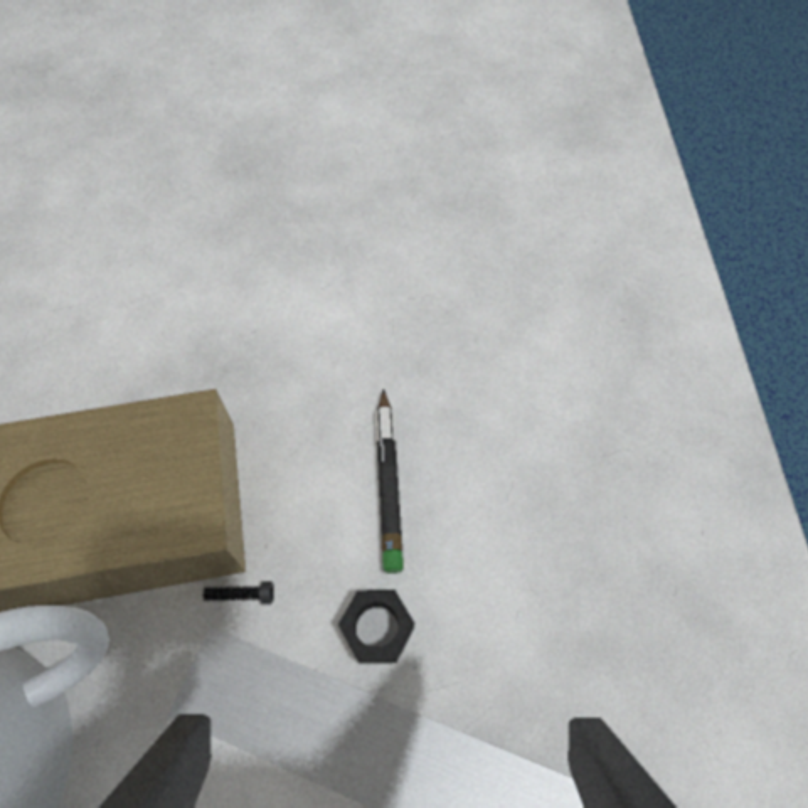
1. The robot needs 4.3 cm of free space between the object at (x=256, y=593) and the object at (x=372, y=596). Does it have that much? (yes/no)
No.
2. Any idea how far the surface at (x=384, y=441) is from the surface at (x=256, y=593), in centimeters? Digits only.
8.3
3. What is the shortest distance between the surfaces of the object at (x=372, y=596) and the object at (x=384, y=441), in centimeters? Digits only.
0.9
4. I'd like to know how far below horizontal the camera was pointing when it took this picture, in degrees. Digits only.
62
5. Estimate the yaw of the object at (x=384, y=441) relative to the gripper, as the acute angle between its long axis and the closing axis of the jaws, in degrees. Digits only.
87
